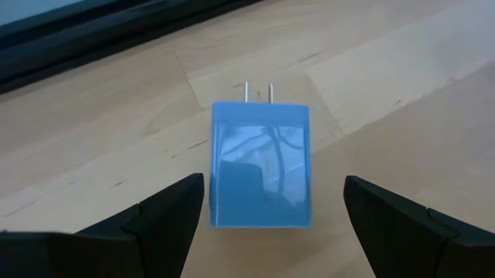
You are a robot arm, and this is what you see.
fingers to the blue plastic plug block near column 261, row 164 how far 1.1 centimetres
